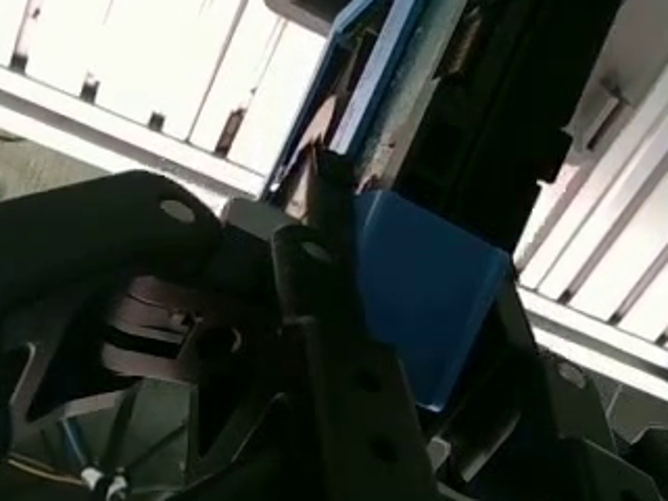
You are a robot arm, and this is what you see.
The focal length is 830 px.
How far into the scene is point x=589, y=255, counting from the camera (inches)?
That's 20.7 in.
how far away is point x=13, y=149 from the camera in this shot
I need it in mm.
1382 mm.
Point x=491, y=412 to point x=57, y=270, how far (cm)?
It's about 6.7 cm.
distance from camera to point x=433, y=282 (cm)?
The camera is 12.3 cm from point x=433, y=282.
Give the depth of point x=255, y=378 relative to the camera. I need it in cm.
Point x=255, y=378 sits about 9.9 cm away.
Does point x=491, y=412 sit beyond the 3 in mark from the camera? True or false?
True
